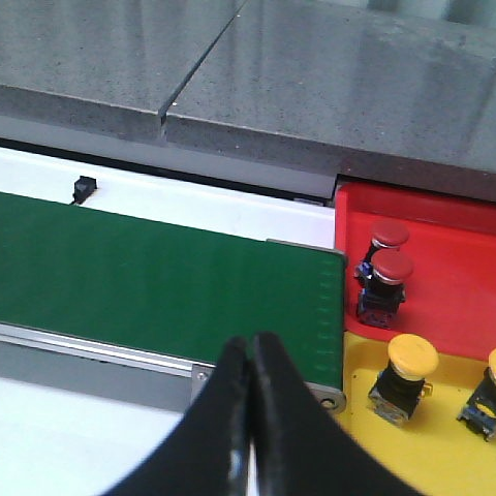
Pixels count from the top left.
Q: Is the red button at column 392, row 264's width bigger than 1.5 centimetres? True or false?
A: True.
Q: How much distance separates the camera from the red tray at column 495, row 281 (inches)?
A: 22.5 inches.
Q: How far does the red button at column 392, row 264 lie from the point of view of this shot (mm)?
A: 463 millimetres.
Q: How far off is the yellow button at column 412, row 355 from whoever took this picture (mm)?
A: 383 millimetres.
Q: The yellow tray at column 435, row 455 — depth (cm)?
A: 40.4 centimetres.
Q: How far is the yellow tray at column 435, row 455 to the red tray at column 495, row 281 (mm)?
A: 243 millimetres.
